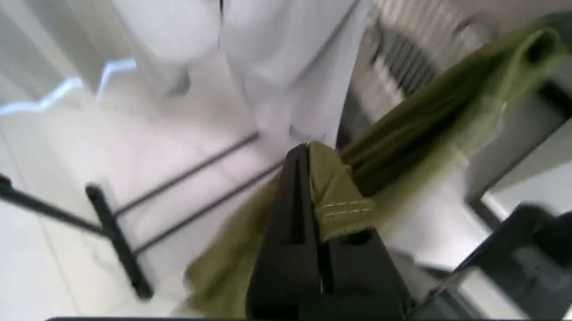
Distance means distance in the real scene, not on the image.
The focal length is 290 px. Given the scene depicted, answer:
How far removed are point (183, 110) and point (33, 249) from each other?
0.63 meters

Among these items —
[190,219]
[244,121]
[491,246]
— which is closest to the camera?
[491,246]

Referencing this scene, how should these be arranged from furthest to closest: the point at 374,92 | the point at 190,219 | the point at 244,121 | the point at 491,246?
the point at 244,121 > the point at 190,219 > the point at 374,92 > the point at 491,246

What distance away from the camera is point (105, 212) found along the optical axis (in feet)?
2.88

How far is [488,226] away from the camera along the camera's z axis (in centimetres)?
102.4

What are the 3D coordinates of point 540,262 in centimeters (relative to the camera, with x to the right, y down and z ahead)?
(43.9, 17.4, 49.0)

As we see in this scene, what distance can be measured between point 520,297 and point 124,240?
0.94 m

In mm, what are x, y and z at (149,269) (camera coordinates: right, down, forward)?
(-397, 321, 848)

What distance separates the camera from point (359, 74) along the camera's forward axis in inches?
30.22

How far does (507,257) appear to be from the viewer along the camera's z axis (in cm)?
49.6

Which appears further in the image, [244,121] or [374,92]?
[244,121]

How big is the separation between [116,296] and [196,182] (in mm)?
396

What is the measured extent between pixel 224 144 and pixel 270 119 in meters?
0.38

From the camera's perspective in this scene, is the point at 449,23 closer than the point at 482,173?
Yes

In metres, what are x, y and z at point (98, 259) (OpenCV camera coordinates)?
(-0.544, 0.291, 0.841)

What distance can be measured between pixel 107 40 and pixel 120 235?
0.68 metres

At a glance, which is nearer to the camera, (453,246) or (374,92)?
(374,92)

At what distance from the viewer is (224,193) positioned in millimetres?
977

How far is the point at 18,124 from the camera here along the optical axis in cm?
98.9

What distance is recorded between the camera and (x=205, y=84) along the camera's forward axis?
115.9cm

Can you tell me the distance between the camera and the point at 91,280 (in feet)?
2.68

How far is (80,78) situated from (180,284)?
815mm

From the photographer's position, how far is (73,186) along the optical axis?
3.019 ft
